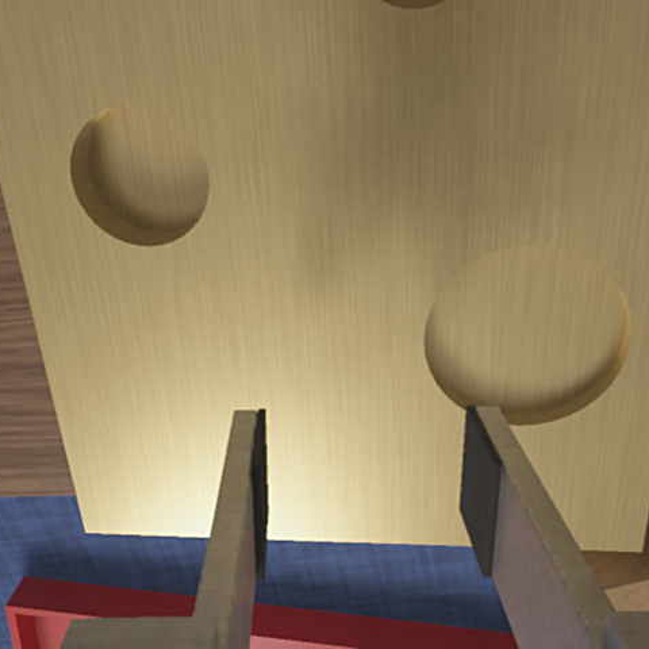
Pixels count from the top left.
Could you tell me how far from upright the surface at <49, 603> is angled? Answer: 1°.
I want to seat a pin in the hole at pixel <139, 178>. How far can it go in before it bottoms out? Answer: 1 centimetre.
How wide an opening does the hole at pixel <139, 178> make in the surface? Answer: 3 centimetres.
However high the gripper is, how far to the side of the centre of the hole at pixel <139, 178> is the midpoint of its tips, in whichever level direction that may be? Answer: 6 centimetres.
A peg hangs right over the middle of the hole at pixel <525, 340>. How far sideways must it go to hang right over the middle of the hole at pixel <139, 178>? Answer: 9 centimetres.
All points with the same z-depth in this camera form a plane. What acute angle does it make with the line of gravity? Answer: 64°.
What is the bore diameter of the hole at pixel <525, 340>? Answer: 4 centimetres.
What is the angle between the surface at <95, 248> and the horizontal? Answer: 0°.
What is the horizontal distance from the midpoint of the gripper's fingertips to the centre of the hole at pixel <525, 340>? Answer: 3 centimetres.
